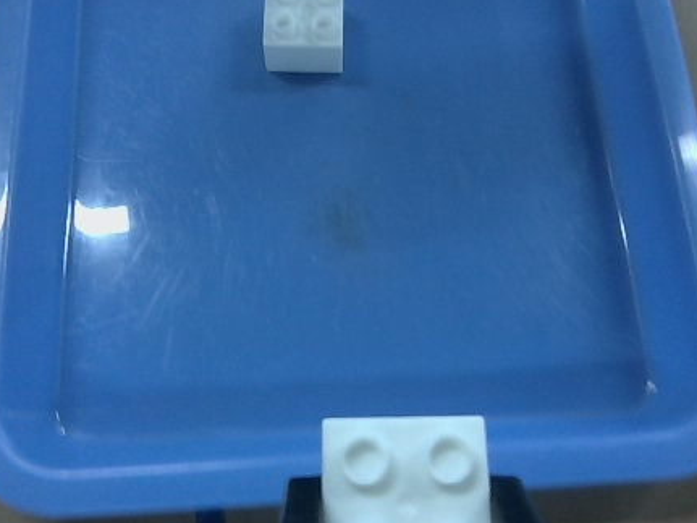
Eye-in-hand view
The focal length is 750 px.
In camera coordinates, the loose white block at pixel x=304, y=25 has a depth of 0.300 m.
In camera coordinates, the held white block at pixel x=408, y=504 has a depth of 0.141 m.
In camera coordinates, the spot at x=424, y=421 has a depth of 0.145 m.
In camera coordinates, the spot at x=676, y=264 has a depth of 0.266 m.
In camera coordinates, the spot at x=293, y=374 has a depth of 0.276 m.
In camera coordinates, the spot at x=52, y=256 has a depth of 0.285 m.
